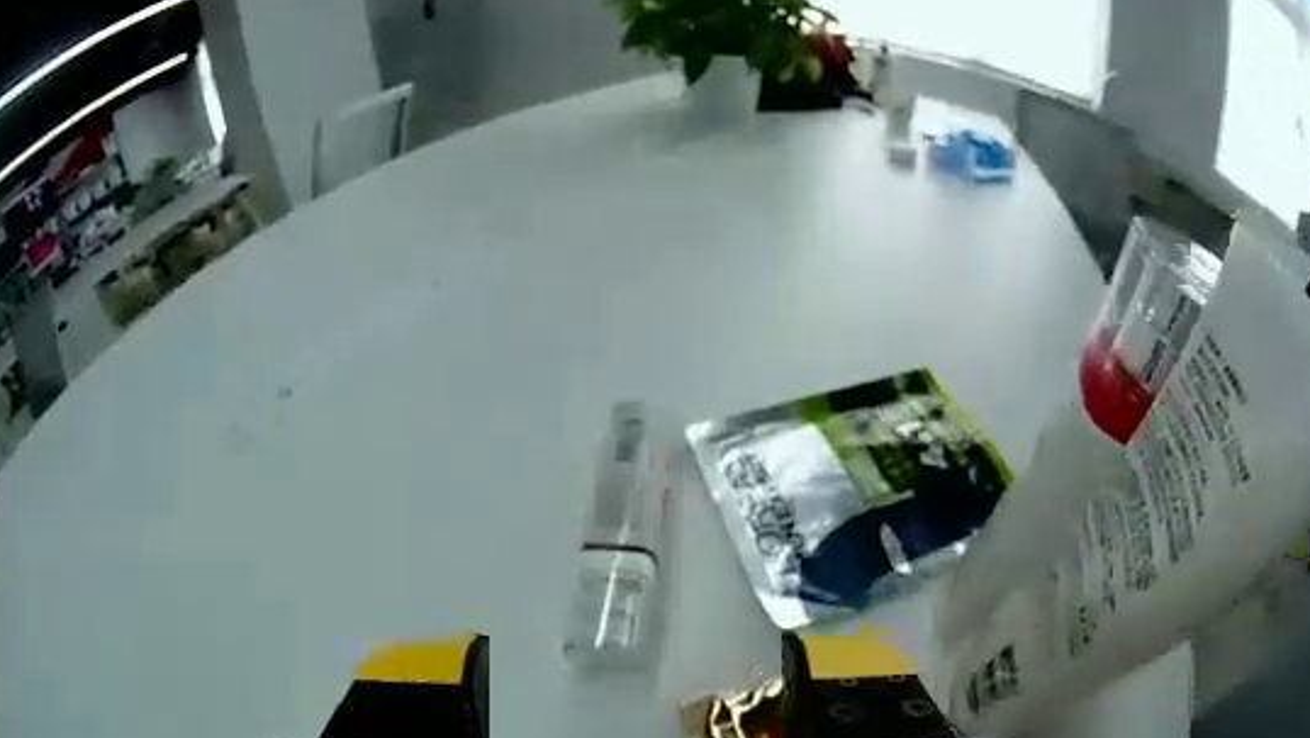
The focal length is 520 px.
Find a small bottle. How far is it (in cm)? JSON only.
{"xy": [612, 619], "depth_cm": 17.4}
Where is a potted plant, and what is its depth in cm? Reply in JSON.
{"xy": [731, 13], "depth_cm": 62.4}
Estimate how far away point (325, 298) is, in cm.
43.7
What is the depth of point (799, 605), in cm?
18.7
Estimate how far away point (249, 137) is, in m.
1.688
